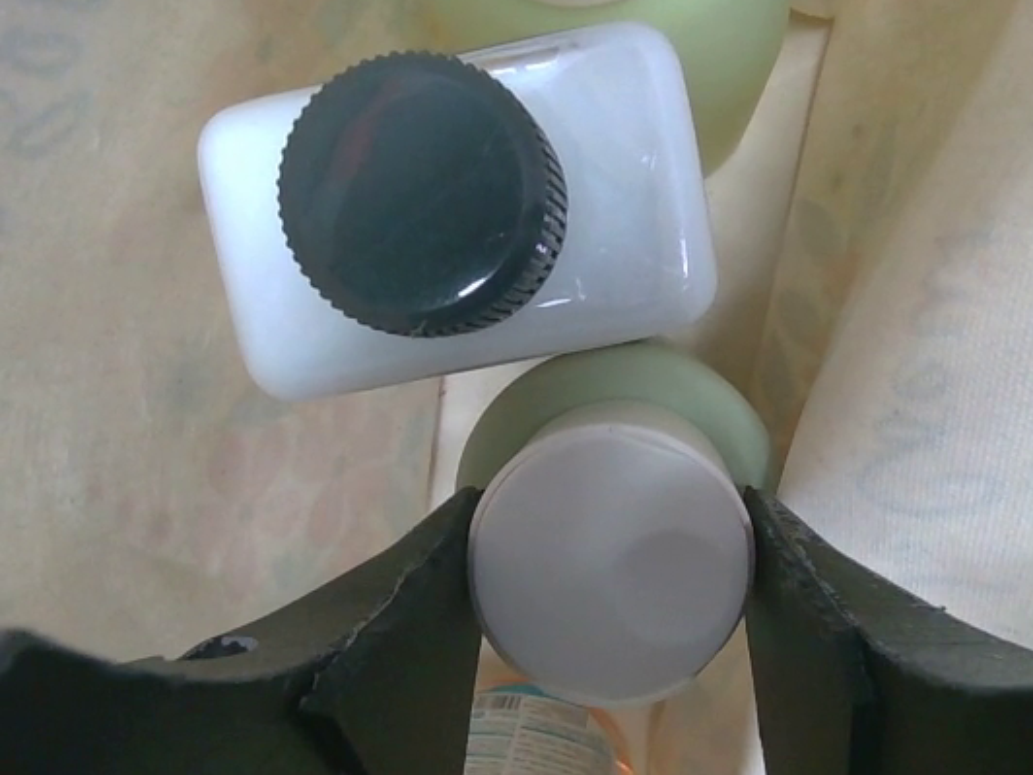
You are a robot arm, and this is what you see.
Width of the dark cap near [420, 197] please. Answer in centimetres. Roughly is fine. Tell me briefly.
=> Maybe 4 centimeters.
Camera distance of the dark cap near [420, 197]? Answer in centimetres. Roughly is fine. Tell me briefly.
=> Maybe 9 centimeters.
